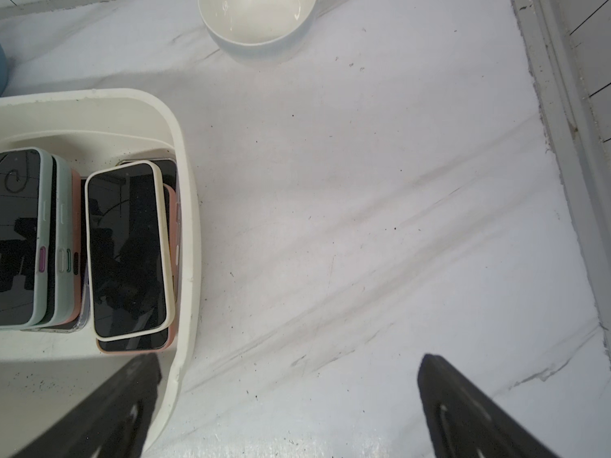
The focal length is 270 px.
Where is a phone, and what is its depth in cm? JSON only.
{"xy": [130, 272], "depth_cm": 25.0}
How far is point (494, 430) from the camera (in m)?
0.065
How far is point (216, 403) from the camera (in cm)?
25.5
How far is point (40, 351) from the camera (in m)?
0.276
